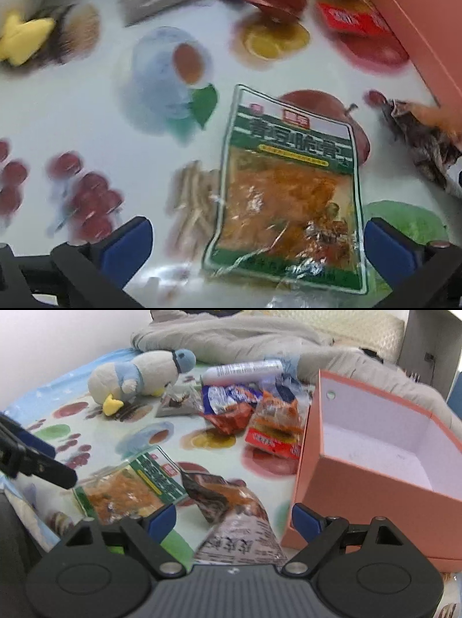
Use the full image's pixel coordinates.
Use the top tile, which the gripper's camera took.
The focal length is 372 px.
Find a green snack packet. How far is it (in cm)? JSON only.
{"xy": [289, 186], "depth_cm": 24.4}
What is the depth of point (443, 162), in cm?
25.0
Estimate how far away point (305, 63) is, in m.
0.335
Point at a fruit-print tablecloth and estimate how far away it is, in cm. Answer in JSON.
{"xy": [61, 102], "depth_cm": 25.8}
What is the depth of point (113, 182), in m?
0.224
